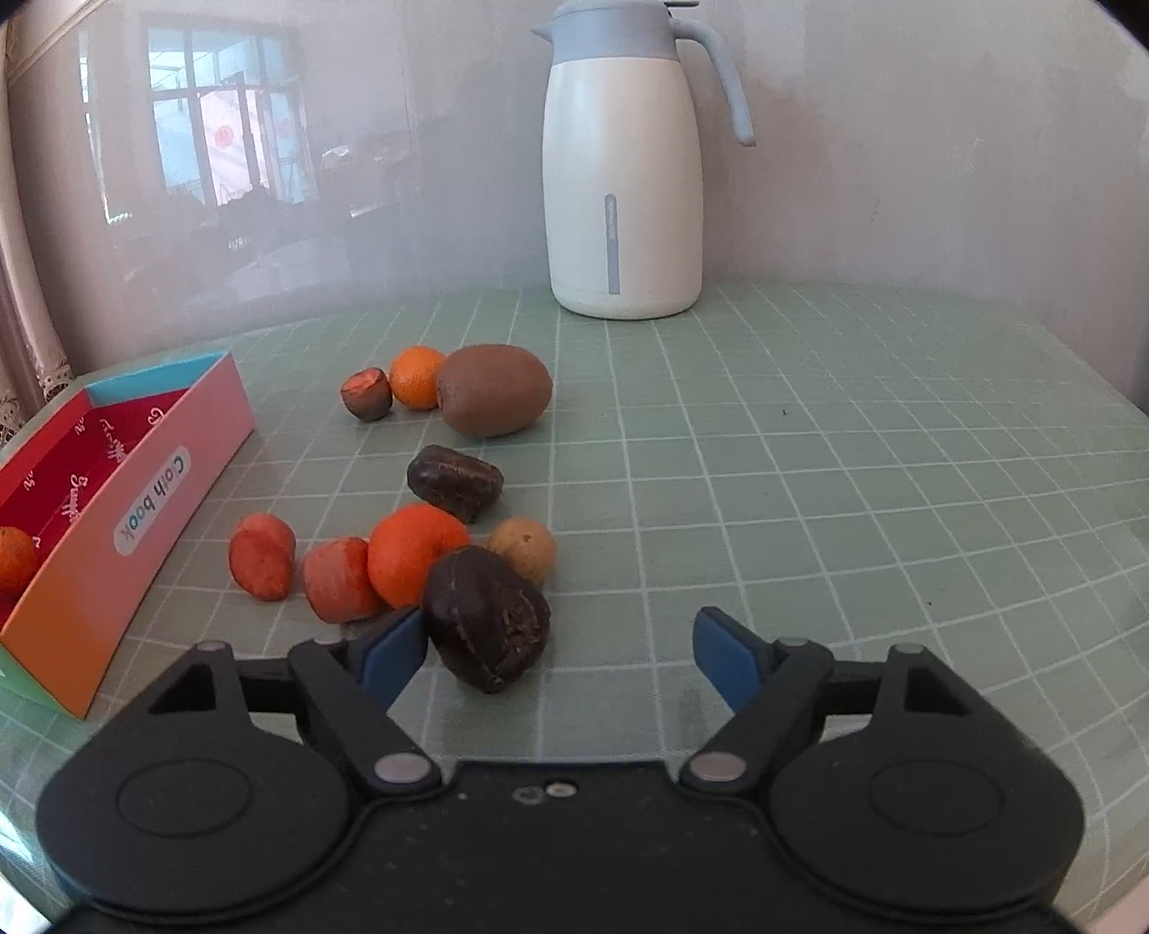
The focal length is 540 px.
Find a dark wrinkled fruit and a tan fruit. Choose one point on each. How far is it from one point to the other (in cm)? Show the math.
Dark wrinkled fruit: at (488, 618), depth ≈ 14.7 cm
Tan fruit: at (524, 550), depth ≈ 18.6 cm
Difference across the image ≈ 1.7 cm
Depth difference = 18.6 - 14.7 = 3.9 cm
Total distance = sqrt(difference across the image^2 + depth difference^2) = sqrt(1.7^2 + 3.9^2) = 4.3 cm
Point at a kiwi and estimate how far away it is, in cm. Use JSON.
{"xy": [493, 390], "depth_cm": 26.2}
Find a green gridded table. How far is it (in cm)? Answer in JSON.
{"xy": [825, 468], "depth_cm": 24.6}
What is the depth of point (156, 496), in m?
0.216
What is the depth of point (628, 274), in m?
0.379
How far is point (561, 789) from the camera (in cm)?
5.5
